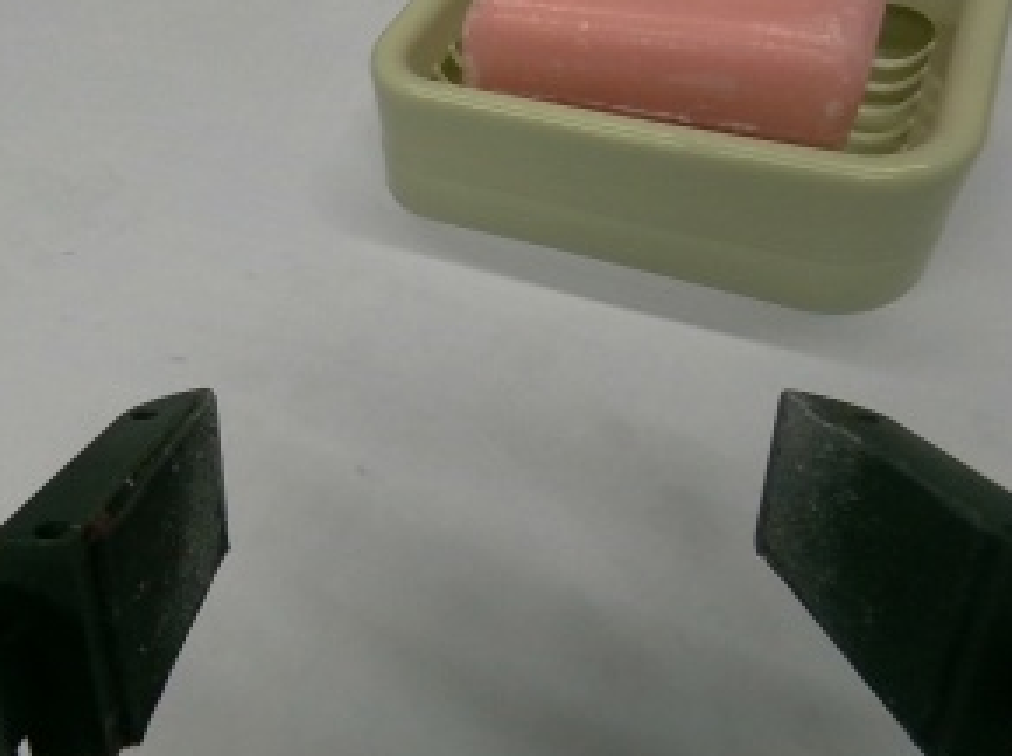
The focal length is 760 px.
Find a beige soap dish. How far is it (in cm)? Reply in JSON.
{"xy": [789, 225], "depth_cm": 14.0}
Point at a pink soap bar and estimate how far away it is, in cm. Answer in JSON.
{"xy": [737, 61], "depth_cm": 13.4}
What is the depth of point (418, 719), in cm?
12.3
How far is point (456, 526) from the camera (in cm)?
13.9
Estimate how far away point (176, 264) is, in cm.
18.7
